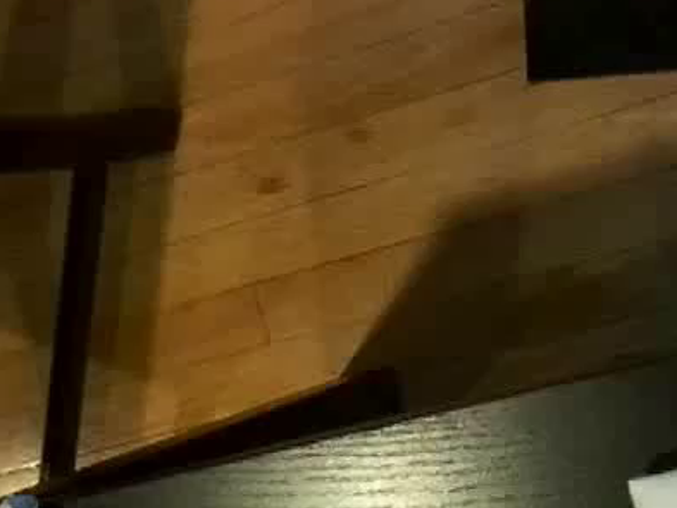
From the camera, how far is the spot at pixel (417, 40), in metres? 1.32 m.
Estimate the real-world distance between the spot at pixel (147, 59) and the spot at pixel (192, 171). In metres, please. 0.13 m.
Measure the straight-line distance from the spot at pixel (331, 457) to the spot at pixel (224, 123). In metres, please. 0.96 m.
